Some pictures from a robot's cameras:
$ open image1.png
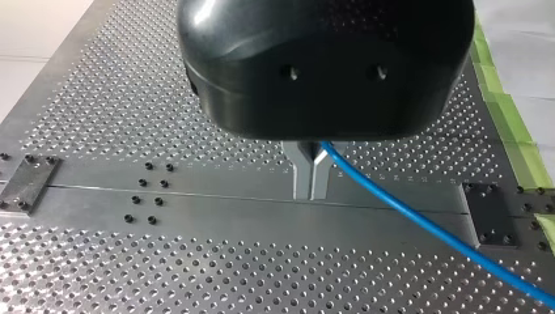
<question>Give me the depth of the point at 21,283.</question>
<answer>0.457 m</answer>
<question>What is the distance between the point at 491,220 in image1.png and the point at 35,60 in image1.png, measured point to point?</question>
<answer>0.831 m</answer>
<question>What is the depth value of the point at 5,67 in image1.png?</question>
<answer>0.750 m</answer>
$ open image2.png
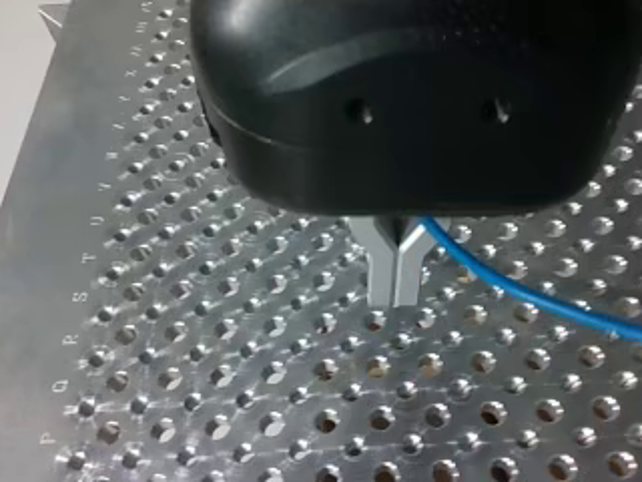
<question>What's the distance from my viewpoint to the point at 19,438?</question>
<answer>0.230 m</answer>
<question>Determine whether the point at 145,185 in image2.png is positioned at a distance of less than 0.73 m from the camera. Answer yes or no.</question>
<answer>Yes</answer>
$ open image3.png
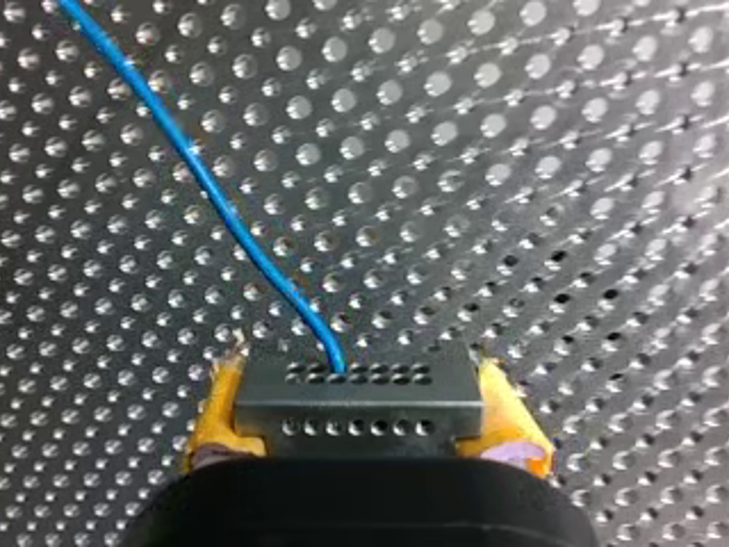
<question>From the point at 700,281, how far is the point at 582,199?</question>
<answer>0.060 m</answer>
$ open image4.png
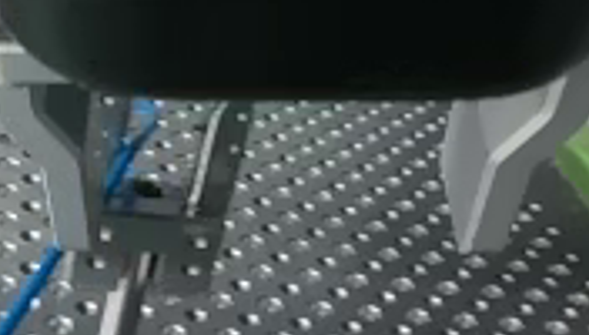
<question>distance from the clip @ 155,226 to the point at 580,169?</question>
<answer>0.401 m</answer>
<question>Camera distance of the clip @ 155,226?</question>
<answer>0.194 m</answer>
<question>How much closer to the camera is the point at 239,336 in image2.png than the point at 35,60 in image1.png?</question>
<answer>0.519 m</answer>
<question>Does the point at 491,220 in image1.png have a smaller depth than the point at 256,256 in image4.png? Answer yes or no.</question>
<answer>No</answer>
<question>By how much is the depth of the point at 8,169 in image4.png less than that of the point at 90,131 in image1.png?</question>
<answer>0.203 m</answer>
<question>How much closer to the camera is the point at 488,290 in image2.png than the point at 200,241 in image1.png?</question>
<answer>0.253 m</answer>
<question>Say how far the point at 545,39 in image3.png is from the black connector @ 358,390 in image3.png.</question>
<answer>0.206 m</answer>
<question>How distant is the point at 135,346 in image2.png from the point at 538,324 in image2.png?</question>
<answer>0.160 m</answer>
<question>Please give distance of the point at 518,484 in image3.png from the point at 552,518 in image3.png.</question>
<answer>0.005 m</answer>
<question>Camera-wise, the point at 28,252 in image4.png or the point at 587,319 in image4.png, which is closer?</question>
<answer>The point at 28,252 in image4.png</answer>
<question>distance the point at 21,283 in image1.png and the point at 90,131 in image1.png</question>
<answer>0.250 m</answer>
